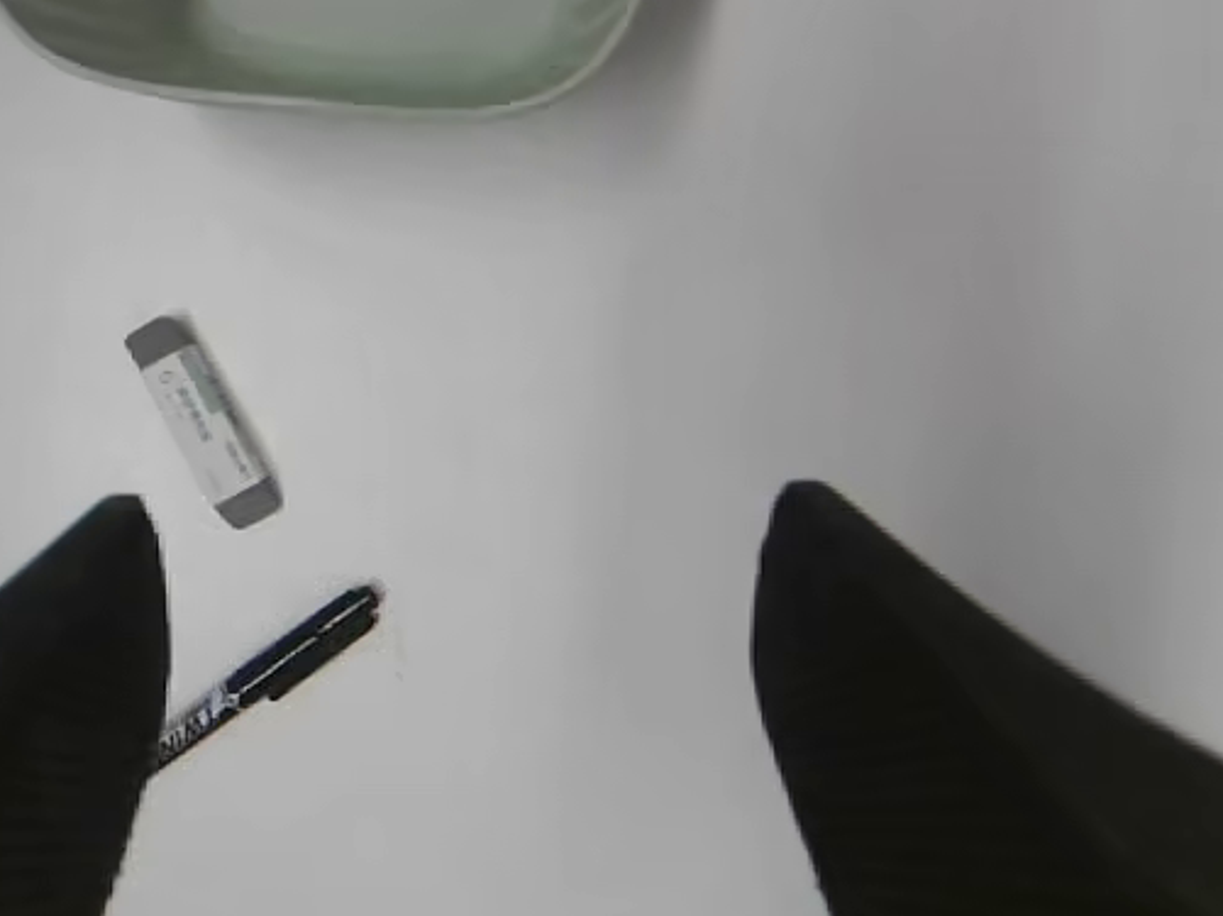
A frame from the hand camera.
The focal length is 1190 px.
need width of the eraser at (235, 477) 2 cm
What's the distance from my viewpoint to the eraser at (235, 477)? 34 cm
How far does the eraser at (235, 477) extend at its longest? 6 cm
